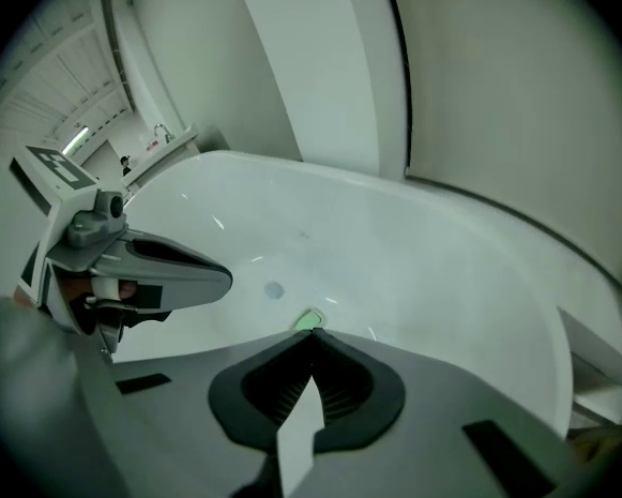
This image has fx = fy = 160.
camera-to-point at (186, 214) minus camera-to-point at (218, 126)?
Around -13.7 centimeters
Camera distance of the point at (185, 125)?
Around 104.0 centimeters
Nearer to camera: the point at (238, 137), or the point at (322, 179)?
The point at (322, 179)
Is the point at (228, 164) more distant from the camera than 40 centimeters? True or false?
True
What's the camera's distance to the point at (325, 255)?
Around 45.6 centimeters
